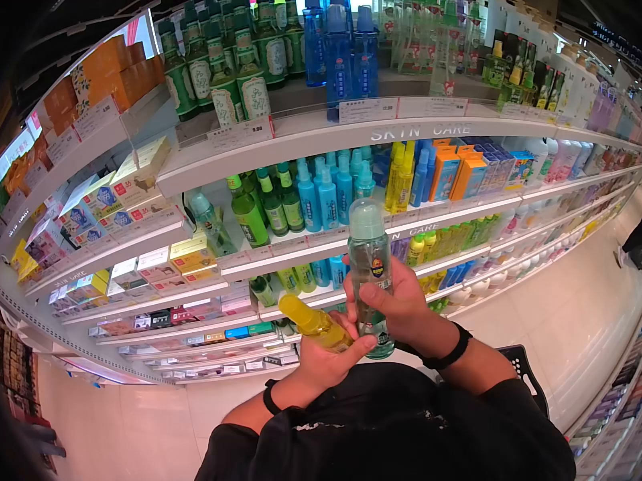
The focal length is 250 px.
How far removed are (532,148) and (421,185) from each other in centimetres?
41.6

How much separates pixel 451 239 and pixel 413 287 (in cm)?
57.6

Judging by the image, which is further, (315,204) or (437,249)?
(437,249)

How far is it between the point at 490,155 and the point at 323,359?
1.976ft

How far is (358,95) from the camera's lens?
0.318 metres

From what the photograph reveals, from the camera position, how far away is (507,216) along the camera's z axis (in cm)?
71.0

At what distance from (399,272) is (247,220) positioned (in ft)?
1.072

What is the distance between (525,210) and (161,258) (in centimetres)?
118.3

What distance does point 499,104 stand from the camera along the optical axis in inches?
14.21

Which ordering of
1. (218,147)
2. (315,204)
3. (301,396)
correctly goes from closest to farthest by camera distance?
(301,396), (218,147), (315,204)

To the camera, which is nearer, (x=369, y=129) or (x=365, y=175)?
(x=369, y=129)

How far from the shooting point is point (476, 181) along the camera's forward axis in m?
0.516

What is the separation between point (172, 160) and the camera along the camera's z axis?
34.8cm

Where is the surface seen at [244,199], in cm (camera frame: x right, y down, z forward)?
(-14.5, -7.7, 44.8)

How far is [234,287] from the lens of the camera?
2.407ft

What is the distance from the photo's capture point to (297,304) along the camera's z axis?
19.8cm

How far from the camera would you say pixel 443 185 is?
55.4 cm

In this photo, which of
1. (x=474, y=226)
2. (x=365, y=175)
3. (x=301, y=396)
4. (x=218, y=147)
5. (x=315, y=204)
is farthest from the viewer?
(x=474, y=226)

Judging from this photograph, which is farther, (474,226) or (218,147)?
(474,226)

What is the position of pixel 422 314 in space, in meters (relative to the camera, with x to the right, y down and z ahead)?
(0.107, 0.080, 0.240)

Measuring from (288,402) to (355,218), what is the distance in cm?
26.5

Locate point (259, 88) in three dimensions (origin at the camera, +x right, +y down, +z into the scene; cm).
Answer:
(-8.7, -20.1, 27.8)

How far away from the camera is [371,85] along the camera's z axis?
310 millimetres
